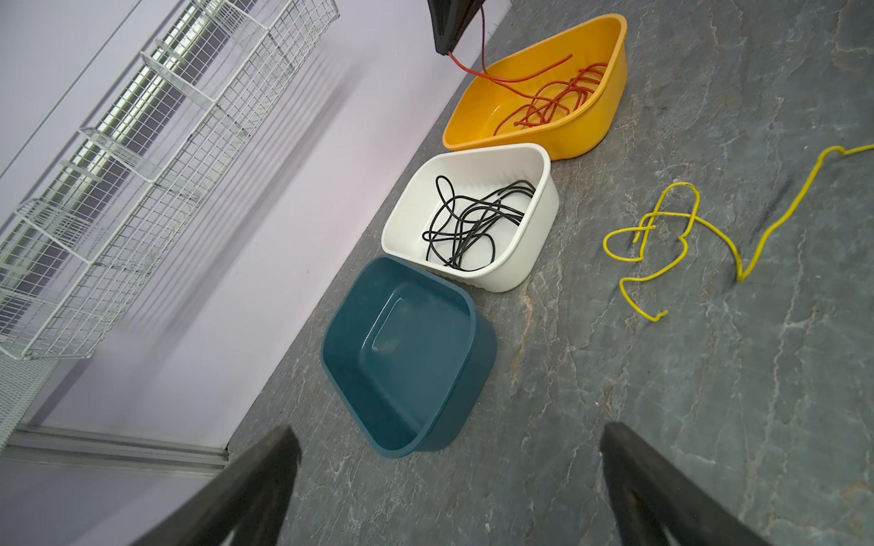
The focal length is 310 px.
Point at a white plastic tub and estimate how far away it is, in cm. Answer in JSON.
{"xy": [480, 169], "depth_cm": 43.0}
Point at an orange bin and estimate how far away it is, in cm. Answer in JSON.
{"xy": [593, 40], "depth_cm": 39.0}
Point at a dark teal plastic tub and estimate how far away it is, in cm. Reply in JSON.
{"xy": [411, 344], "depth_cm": 41.1}
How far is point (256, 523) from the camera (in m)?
0.079
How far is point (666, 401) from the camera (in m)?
0.224
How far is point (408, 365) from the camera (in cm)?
39.5
